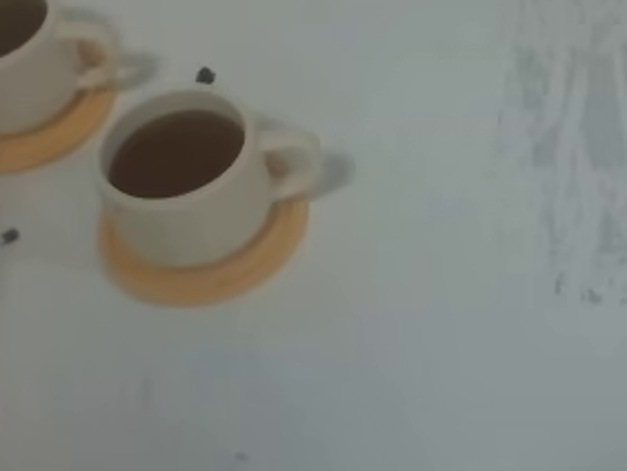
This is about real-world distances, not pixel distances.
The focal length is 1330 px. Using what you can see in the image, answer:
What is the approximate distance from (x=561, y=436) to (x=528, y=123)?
130 mm

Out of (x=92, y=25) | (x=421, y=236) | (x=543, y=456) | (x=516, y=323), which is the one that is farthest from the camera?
(x=92, y=25)

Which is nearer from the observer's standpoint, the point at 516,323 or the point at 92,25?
the point at 516,323

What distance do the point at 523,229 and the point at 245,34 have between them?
0.15m

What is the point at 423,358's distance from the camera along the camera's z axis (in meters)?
0.42

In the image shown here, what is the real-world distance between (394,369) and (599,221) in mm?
88

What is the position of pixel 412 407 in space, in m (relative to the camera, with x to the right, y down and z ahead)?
(0.030, 0.053, 0.410)

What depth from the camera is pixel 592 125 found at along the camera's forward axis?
1.552ft

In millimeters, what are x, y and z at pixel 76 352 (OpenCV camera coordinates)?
(-78, 38, 443)

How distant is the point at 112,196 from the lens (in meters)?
0.43

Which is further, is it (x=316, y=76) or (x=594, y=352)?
(x=316, y=76)

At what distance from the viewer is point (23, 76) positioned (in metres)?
0.48

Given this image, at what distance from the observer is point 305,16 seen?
1.750 ft

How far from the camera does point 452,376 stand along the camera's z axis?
1.359ft

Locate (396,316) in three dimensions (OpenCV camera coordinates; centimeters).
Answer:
(2.7, 2.6, 43.2)

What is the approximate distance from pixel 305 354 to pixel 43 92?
0.15m

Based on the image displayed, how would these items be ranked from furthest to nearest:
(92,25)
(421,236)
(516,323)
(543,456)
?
(92,25), (421,236), (516,323), (543,456)

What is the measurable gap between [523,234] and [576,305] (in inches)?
1.34

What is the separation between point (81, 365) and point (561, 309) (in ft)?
0.51

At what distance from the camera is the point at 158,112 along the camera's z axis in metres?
0.46

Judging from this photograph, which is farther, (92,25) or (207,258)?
(92,25)

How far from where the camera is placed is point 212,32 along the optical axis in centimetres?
53.6

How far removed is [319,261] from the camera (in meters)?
0.45
